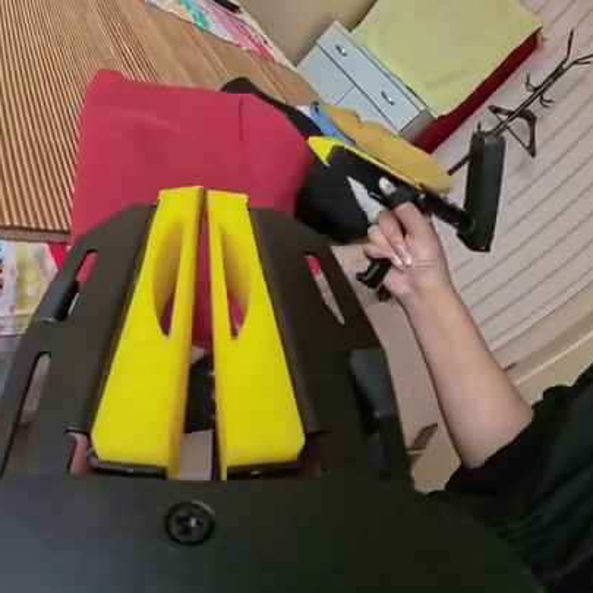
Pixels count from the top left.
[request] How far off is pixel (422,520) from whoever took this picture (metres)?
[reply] About 0.059 metres
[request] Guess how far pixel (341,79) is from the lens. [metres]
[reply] About 2.889 metres
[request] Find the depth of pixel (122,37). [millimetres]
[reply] About 823 millimetres
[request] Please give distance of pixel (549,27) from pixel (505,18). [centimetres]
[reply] About 54.8 centimetres
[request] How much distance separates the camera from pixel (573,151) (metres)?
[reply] About 2.678 metres
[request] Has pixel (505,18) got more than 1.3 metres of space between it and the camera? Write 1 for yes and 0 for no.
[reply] 1
